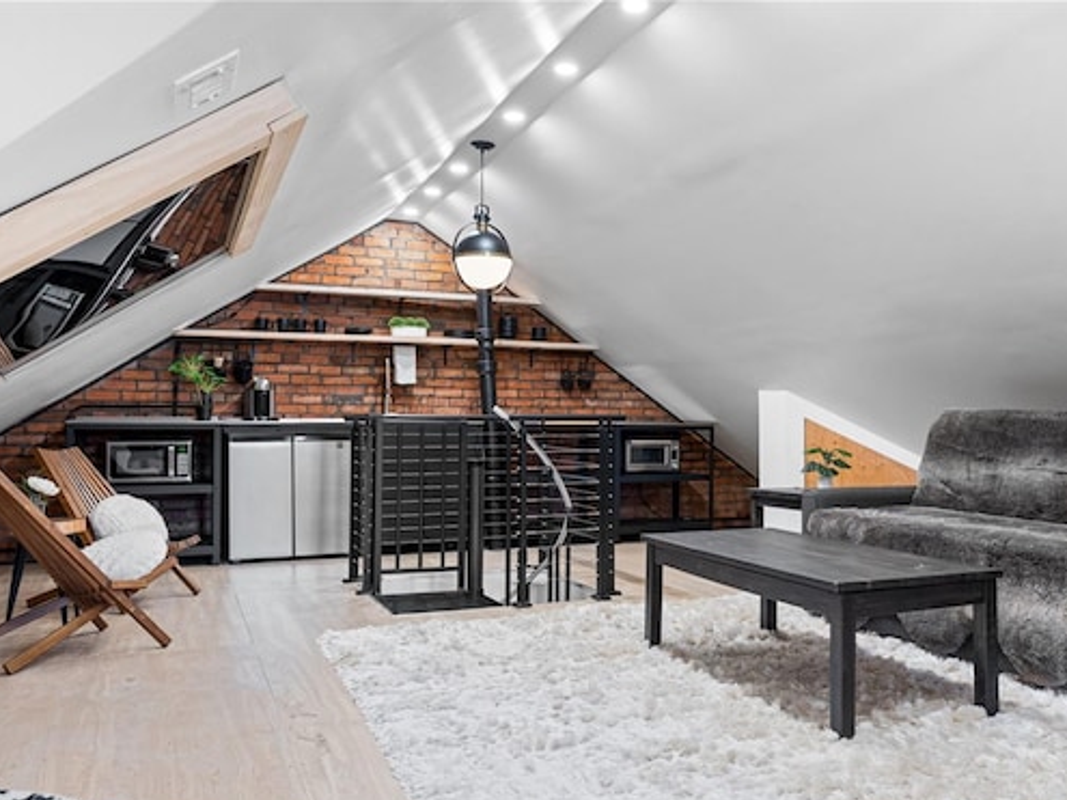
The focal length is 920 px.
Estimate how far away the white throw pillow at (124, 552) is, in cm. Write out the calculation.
Endpoints: (88, 559), (167, 539)
Real size ≈ 32.7 cm
Size in the image = √((167 - 88)² + (559 - 539)²) = 81 px
Distance from the camera = focal length · real size / size in the image = 920 · 32.7 / 81 = 371.4 cm
